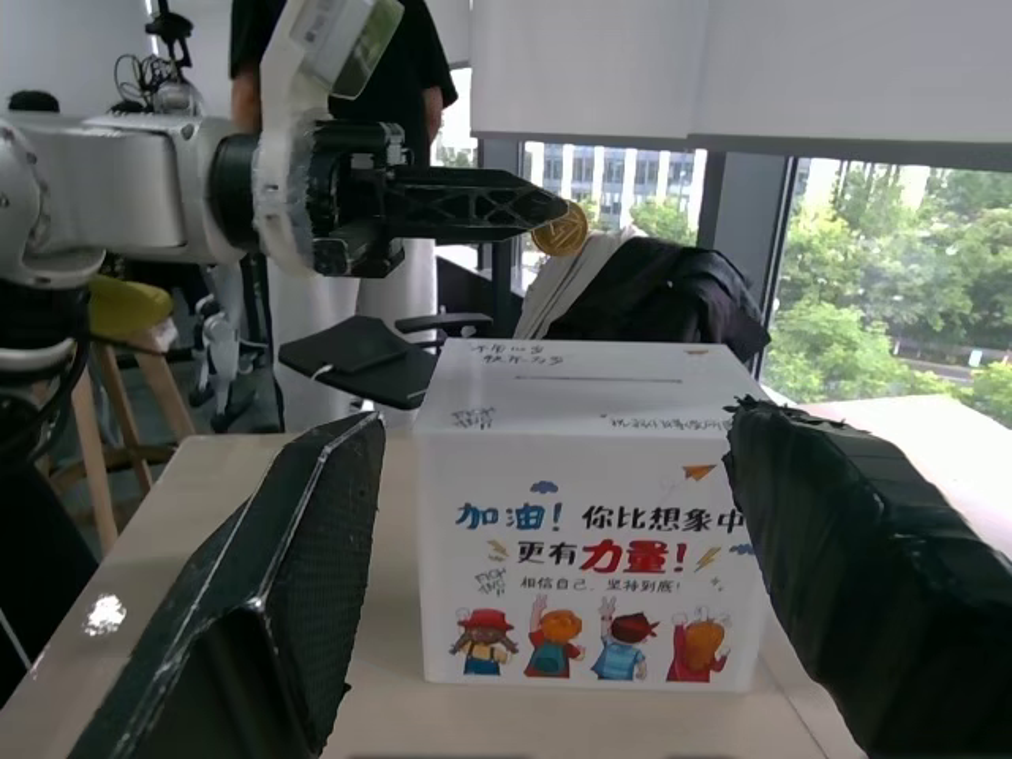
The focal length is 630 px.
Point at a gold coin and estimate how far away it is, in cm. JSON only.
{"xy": [563, 236], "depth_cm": 26.1}
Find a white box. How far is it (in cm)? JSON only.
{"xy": [574, 494], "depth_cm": 25.7}
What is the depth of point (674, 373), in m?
0.305
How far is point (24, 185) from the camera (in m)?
0.242
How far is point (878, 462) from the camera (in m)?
0.074
